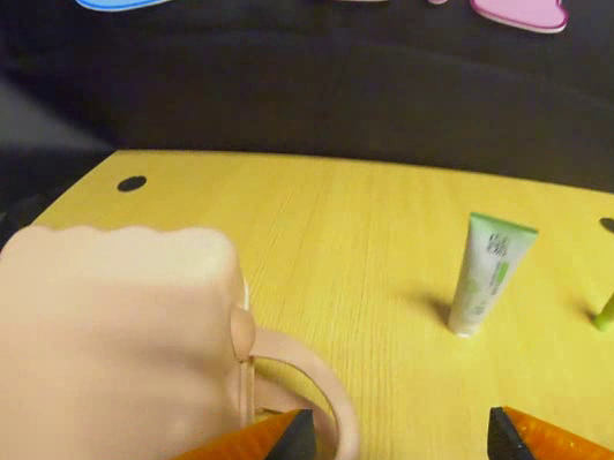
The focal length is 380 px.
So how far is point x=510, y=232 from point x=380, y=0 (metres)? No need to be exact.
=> I'd say 0.39 metres.
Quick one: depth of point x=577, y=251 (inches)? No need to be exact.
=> About 18 inches from the camera.
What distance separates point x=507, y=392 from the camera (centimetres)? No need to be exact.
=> It's roughly 28 centimetres from the lens.
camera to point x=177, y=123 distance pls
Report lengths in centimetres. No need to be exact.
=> 65 centimetres.
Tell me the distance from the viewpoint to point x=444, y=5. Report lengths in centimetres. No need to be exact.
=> That's 39 centimetres.
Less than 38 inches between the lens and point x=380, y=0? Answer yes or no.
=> yes
